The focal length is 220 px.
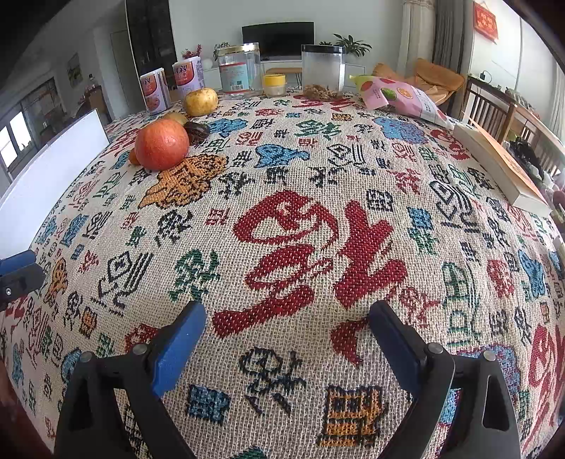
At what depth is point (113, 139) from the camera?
34.5cm

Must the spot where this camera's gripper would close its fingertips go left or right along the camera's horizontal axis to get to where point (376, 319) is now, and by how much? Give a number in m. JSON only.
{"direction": "right", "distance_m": 0.045}

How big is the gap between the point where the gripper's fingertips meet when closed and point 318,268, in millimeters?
28

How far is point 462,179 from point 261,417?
297mm

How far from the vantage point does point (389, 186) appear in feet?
0.55

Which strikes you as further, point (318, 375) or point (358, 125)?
point (358, 125)

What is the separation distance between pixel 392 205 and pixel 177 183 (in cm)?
20.4

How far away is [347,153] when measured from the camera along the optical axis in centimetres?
21.2

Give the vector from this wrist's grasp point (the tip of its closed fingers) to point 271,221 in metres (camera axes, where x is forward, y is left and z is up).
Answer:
(0.028, 0.011, 0.052)

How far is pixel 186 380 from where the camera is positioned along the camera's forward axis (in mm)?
91

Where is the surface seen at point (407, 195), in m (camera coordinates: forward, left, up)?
(0.164, -0.105, 0.042)

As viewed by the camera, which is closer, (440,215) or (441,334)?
(441,334)

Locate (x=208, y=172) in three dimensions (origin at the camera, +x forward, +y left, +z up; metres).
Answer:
(0.203, 0.078, 0.072)

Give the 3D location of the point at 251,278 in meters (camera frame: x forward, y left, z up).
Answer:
(0.130, 0.021, -0.022)

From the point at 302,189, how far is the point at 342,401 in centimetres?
15.3

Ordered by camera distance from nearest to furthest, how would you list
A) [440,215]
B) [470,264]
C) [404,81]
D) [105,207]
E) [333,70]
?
[470,264], [440,215], [105,207], [333,70], [404,81]

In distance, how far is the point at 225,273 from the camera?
0.434ft

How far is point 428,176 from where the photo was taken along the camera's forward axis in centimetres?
19.3

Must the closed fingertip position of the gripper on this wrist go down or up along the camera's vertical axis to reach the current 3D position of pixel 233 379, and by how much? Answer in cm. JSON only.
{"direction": "down", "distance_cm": 3.3}

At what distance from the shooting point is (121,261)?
141mm

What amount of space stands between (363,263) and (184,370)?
4.91 inches

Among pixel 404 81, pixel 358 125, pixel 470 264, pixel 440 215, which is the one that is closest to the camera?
pixel 470 264

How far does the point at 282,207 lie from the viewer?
16.6 cm

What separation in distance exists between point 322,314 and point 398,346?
0.160 feet

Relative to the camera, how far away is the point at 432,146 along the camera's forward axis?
0.750ft

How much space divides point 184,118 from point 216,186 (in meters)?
0.17

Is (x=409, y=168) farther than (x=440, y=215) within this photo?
Yes
